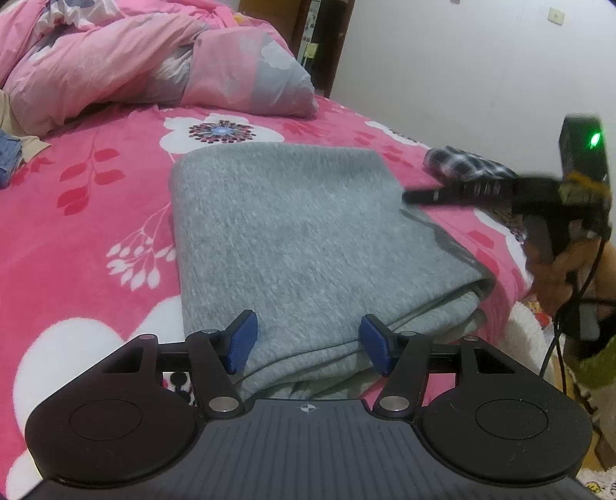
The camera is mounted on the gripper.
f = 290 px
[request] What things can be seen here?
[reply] Grey folded cloth, pink flowered sheet, bunched pink bedding, dark checked cloth, black grippers, a hand, a wall.
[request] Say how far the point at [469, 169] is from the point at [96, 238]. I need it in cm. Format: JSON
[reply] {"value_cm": 61.6}
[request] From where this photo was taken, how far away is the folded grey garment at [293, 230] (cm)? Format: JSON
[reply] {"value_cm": 20.9}
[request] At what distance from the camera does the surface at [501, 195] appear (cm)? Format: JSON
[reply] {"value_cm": 17.3}
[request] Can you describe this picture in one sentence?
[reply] A folded grey piece of cloth lies on a bed with a pink flowered sheet, with a black gripper with blue tips in front of it and a hand holding another black device at the right.
